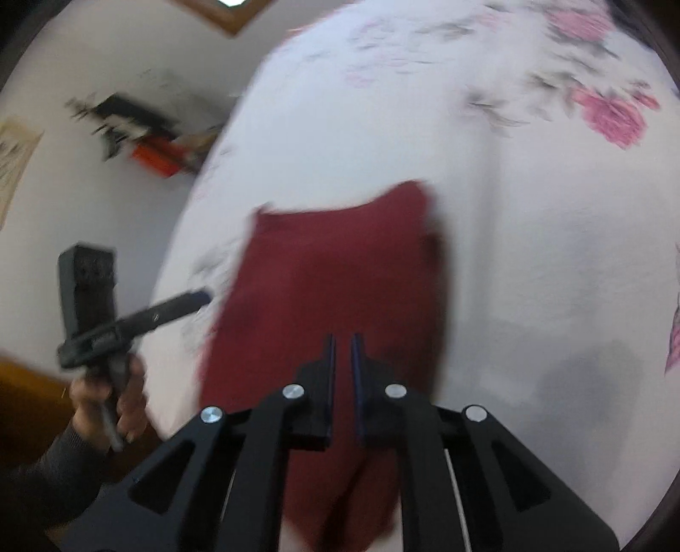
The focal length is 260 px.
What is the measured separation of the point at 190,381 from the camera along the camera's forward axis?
0.364m

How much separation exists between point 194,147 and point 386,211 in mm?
2549

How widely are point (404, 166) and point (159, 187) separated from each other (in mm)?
2460

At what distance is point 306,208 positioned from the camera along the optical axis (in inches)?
12.34

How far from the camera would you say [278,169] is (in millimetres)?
407

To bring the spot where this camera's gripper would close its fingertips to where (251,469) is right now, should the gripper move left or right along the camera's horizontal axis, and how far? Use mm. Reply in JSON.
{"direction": "left", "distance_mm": 20}

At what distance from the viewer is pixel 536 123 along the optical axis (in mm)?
158

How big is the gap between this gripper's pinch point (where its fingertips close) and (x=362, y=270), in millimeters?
67

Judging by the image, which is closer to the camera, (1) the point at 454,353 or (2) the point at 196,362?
(1) the point at 454,353

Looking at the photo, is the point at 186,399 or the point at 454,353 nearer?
the point at 454,353

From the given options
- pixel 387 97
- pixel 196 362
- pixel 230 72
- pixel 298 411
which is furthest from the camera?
pixel 230 72

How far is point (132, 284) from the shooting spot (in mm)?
1836

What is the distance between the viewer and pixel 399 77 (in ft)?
1.038

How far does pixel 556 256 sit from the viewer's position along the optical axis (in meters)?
0.131

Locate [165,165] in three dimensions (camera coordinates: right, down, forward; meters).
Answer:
(-1.508, -0.995, 1.739)

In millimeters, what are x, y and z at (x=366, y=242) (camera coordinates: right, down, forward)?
(19, -27, 186)

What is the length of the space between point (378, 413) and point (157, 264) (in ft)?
8.515

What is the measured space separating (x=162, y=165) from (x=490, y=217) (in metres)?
2.448

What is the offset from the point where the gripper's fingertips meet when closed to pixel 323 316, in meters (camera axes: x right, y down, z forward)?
(-0.012, -0.012, 0.049)

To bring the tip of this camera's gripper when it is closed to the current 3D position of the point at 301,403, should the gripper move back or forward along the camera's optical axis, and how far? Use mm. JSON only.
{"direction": "back", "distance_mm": 61}

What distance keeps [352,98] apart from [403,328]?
399 mm

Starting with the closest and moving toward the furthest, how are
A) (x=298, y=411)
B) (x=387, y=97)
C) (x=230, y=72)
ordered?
(x=298, y=411)
(x=387, y=97)
(x=230, y=72)

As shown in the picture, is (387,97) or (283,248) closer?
(283,248)

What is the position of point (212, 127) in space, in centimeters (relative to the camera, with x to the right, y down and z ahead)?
(-134.7, -161.8, 219.4)

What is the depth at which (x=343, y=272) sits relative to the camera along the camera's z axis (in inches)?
7.15

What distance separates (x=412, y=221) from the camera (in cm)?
18.7

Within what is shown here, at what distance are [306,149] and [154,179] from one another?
225.4 centimetres
